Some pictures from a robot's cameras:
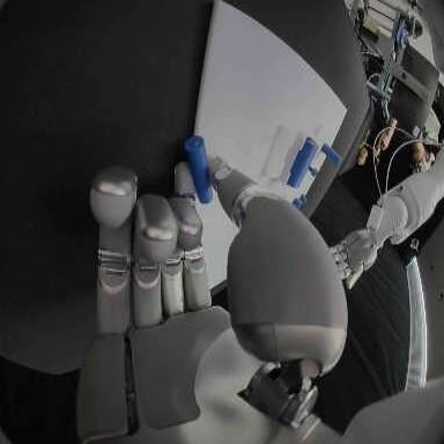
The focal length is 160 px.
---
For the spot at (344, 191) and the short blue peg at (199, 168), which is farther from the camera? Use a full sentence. Measured from the camera, the farther of the spot at (344, 191) and the short blue peg at (199, 168) is the spot at (344, 191).
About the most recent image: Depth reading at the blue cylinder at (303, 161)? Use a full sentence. The camera is separated from the blue cylinder at (303, 161) by 7.4 in.
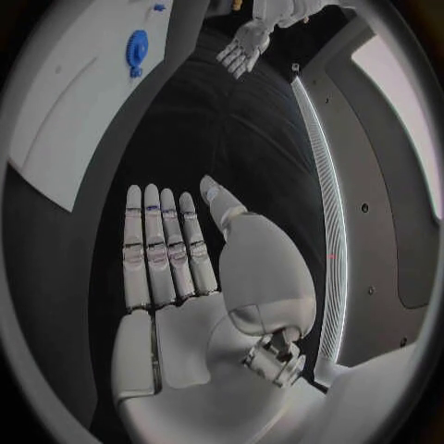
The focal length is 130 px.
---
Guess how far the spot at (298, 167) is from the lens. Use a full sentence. The image puts the spot at (298, 167) at a depth of 41.5 in.
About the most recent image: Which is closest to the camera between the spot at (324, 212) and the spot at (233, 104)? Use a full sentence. In the comparison between the spot at (324, 212) and the spot at (233, 104), the closer to the camera is the spot at (233, 104).
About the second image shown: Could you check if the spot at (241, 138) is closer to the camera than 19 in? no
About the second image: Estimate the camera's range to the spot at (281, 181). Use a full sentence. The estimated depth of the spot at (281, 181) from the camera is 35.6 in.
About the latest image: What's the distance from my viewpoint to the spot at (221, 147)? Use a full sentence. The distance from the camera to the spot at (221, 147) is 29.2 in.
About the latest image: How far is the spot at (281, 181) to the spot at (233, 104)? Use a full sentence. The distance separating the spot at (281, 181) and the spot at (233, 104) is roughly 25.7 in.
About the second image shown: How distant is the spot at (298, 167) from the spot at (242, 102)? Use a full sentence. The direct distance between the spot at (242, 102) and the spot at (298, 167) works out to 29.1 in.
